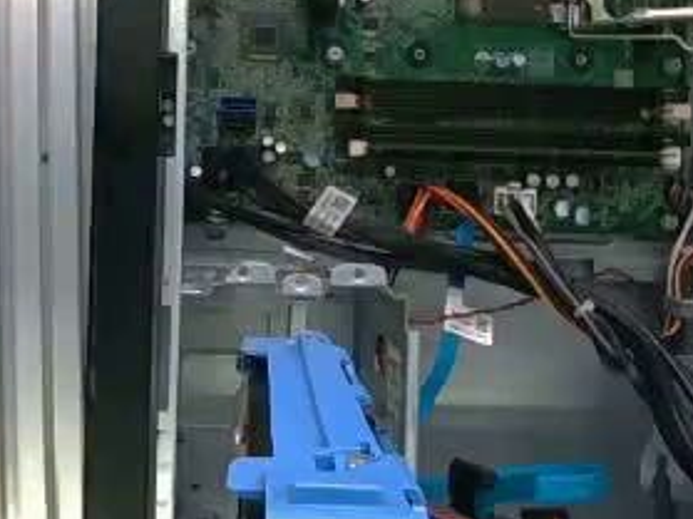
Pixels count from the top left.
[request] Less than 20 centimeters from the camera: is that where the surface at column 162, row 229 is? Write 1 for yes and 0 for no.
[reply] 0
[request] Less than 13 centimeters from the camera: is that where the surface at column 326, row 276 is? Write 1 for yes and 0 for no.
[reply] 0
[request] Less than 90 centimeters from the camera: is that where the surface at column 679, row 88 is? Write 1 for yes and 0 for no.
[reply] 1
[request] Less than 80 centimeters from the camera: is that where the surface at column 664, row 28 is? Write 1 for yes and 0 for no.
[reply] 1
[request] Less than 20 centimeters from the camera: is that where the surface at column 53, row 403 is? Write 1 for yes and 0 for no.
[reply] 0
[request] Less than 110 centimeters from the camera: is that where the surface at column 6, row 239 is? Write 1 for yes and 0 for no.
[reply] 1
